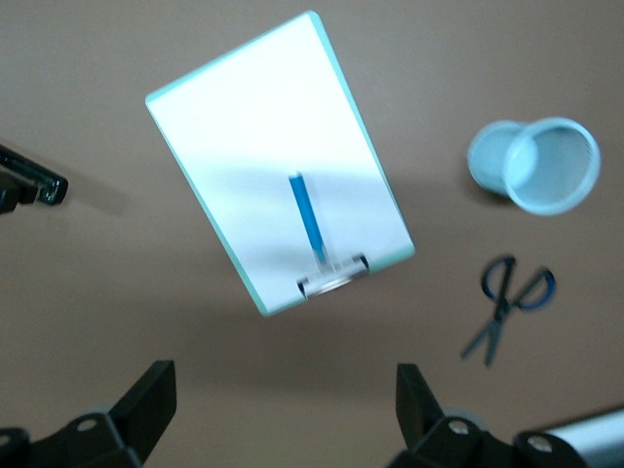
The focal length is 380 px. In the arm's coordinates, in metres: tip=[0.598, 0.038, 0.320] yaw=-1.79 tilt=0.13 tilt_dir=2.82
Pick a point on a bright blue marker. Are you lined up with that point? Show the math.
Bright blue marker: pixel (297, 184)
Where the gripper would land: (306, 223)
Offset right in the picture: about -0.009 m
Offset up in the picture: about 0.047 m
Picture right, in the arm's axes = (cos(yaw), sin(yaw)) = (cos(-1.79), sin(-1.79)) = (-0.217, -0.976)
Picture up, in the arm's axes = (-sin(yaw), cos(yaw)) = (0.976, -0.217)
Move = offset right * picture right + offset up * picture up = -0.009 * (-0.217, -0.976) + 0.047 * (0.976, -0.217) = (0.048, -0.001) m
New position = tip + move = (0.598, 0.038) + (0.048, -0.001) = (0.646, 0.037) m
Length of the move = sqrt(0.048^2 + (-0.001)^2) = 0.048 m
Lined up (within 0.02 m)? 0.048 >= 0.02, so no
